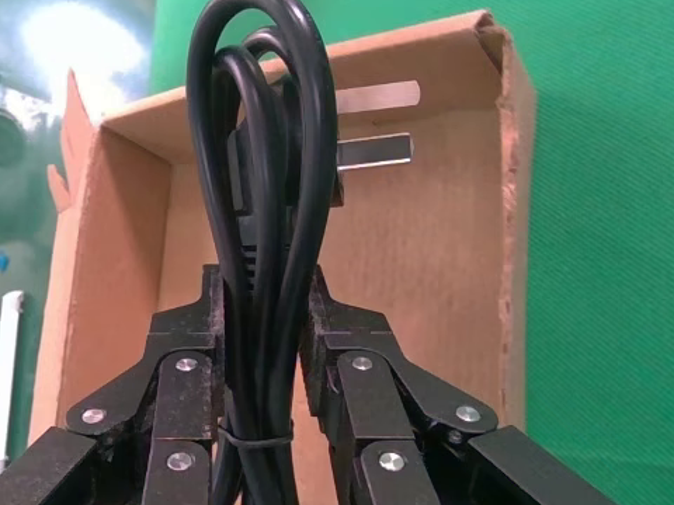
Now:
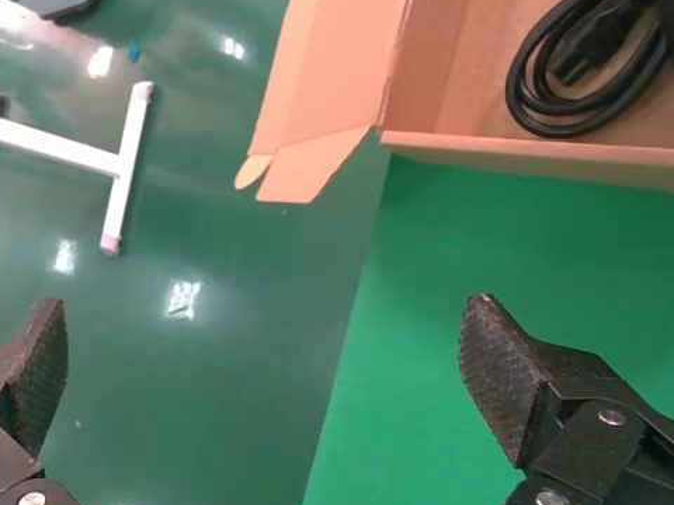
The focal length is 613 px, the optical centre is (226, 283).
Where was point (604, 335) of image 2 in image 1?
out of view
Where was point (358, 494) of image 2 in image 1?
out of view
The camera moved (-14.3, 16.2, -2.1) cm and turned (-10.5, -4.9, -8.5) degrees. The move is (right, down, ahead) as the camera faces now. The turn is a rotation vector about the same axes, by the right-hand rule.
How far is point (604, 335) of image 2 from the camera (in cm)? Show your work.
Match in image 1: out of view, so can't triangulate
Depth ≈ 28.4 cm
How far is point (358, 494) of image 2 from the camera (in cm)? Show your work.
Match in image 1: out of view, so can't triangulate
Depth ≈ 37.4 cm
